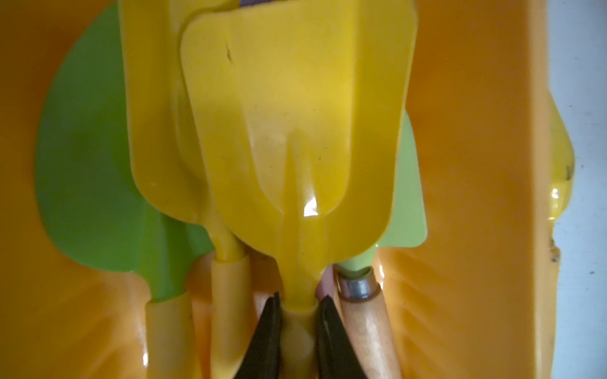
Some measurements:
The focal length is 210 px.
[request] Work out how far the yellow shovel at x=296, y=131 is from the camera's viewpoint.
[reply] 7 centimetres
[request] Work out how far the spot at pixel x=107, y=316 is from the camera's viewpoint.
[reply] 9 centimetres
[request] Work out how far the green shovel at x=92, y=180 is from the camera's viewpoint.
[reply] 8 centimetres
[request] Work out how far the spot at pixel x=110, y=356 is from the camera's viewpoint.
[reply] 9 centimetres
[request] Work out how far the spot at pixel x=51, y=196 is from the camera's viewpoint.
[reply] 7 centimetres
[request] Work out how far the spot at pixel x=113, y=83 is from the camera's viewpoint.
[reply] 7 centimetres
